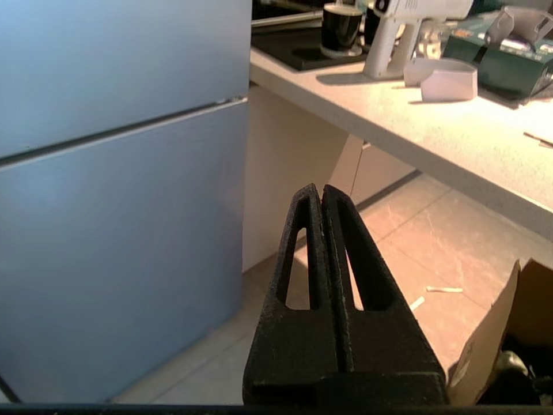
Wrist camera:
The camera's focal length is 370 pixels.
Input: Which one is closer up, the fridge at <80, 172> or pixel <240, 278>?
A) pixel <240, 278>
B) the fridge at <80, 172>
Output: B
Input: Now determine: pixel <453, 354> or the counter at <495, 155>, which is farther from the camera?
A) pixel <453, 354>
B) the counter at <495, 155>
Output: A
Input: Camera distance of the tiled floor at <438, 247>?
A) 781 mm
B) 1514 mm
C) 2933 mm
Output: B
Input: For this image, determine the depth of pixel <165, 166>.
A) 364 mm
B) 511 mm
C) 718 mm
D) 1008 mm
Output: C
